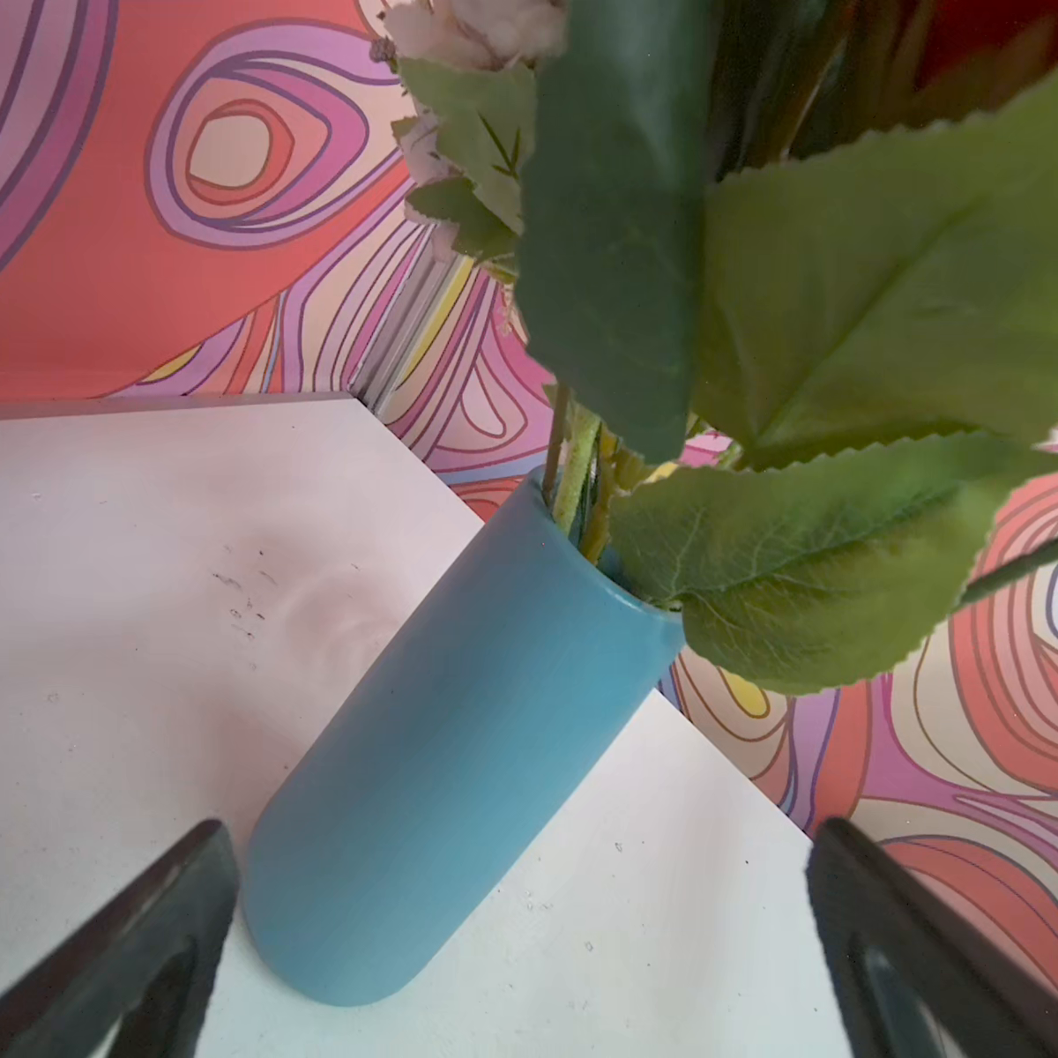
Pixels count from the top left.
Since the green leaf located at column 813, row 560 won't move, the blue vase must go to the right in the image to meet it.
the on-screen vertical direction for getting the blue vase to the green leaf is up
